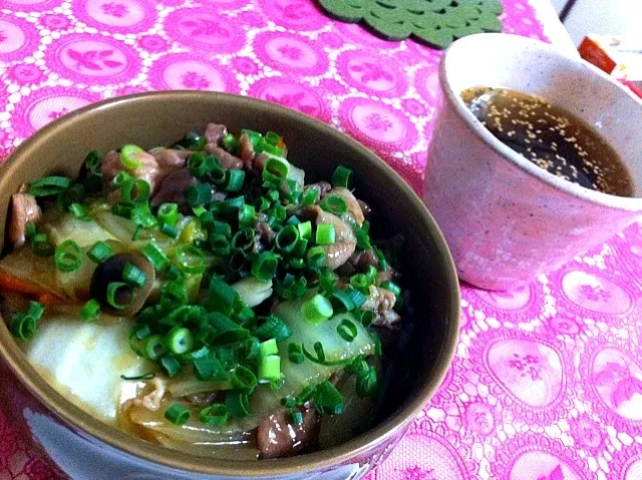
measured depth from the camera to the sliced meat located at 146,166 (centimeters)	33.7
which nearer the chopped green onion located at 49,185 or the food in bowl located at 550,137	chopped green onion
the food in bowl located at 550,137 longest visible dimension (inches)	3.2
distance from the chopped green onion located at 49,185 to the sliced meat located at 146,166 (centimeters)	3.2
